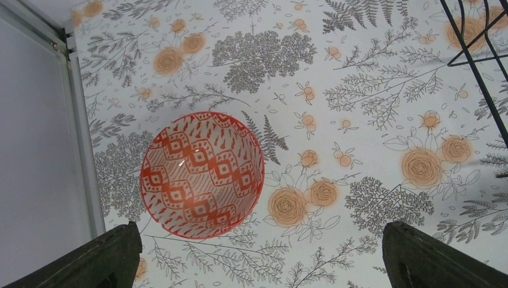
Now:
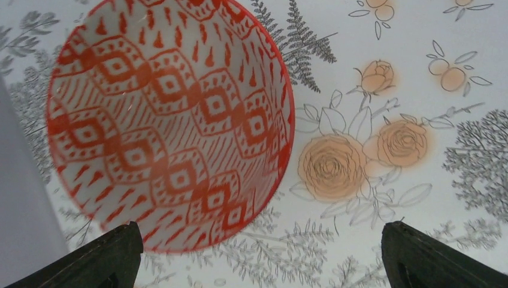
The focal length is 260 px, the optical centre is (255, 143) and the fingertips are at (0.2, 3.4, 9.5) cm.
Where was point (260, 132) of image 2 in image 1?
[248, 183]
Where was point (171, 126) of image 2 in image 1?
[197, 180]
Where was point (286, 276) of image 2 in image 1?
[260, 277]
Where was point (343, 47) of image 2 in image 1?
[291, 142]
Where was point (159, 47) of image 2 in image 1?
[197, 137]
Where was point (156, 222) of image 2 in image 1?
[189, 227]
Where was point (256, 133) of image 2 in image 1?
[246, 184]
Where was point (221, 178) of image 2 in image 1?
[224, 209]
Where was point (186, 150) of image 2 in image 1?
[204, 194]
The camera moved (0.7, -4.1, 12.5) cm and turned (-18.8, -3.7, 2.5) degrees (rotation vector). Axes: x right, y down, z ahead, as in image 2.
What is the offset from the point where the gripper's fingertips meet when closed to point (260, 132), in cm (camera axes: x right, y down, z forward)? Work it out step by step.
Same point in image 1: (248, 183)
Lens distortion: small
Without the rotation = (248, 183) rotated by (18.8, 3.7, -2.5) degrees = (265, 97)
Disparity in y = 97 - 132 = -35 px
Pixels from centre = 97 - 143 = -46 px
Depth = (focal length · move down - pixels from centre · move ahead) / disparity = (260 · (-4.1) - (-46) · 12.5) / (-35) = (-1066 - (-575)) / (-35) = -491 / (-35) = 14.0 cm
Right of the camera = (x - centre x) · depth / focal length = (260 - 255) · 14.0 / 260 = 0.3 cm
Down from the camera = (y - centre y) · depth / focal length = (132 - 143) · 14.0 / 260 = -0.6 cm
Offset = (right, down, depth) - fingertips = (0.3, -0.6, 14.0) - (0.2, 3.4, 9.5) = (0.1, -4.0, 4.5) cm
Between the fingers? no
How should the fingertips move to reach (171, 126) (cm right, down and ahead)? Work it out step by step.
Same point in image 1: (197, 180)
Lens distortion: small
Without the rotation = (197, 180) rotated by (18.8, 3.7, -2.5) degrees = (214, 96)
Disparity in x = 214 - 171 = 43 px
Pixels from centre = 214 - 255 = -41 px
Depth = (focal length · move right - pixels from centre · move ahead) / disparity = (260 · 0.7 - (-41) · 12.5) / 43 = (182 - (-512.5)) / 43 = 694.5 / 43 = 16.2 cm
Right of the camera = (x - centre x) · depth / focal length = (171 - 255) · 16.2 / 260 = -5.2 cm
Down from the camera = (y - centre y) · depth / focal length = (126 - 143) · 16.2 / 260 = -1.1 cm
Offset = (right, down, depth) - fingertips = (-5.2, -1.1, 16.2) - (0.2, 3.4, 9.5) = (-5.4, -4.5, 6.7) cm
Between the fingers? no
